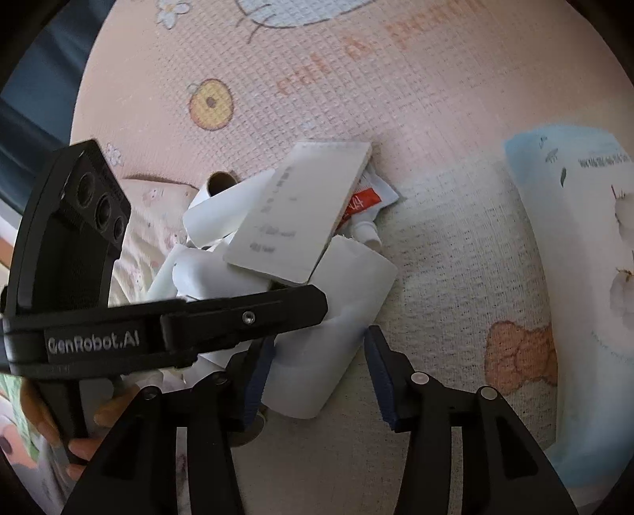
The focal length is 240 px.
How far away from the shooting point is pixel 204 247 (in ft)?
0.657

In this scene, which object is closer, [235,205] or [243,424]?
[243,424]

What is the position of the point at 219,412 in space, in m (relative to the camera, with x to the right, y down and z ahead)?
(-0.029, 0.045, 0.060)

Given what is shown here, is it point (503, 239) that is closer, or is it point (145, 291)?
point (503, 239)

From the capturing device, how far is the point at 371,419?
11.7cm

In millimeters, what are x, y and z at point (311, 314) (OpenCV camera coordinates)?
(-1, 22, 104)

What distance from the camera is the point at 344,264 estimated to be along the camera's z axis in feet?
0.416

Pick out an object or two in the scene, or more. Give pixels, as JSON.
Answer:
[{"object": "small notepad", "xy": [297, 214]}, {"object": "red label", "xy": [365, 202]}, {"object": "pale blue tissue packet", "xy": [587, 277]}]

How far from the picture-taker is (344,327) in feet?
0.398

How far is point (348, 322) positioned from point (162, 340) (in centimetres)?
8.8

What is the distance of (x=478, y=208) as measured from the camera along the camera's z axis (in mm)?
130

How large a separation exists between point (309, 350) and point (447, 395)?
0.071m

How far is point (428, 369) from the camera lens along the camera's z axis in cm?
11.6

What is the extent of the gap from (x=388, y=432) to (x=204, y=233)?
0.202 metres

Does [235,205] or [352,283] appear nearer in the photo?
[352,283]

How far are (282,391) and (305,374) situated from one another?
0.016 m

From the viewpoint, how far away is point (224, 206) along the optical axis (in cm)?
18.9

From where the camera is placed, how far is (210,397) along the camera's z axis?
0.064 meters
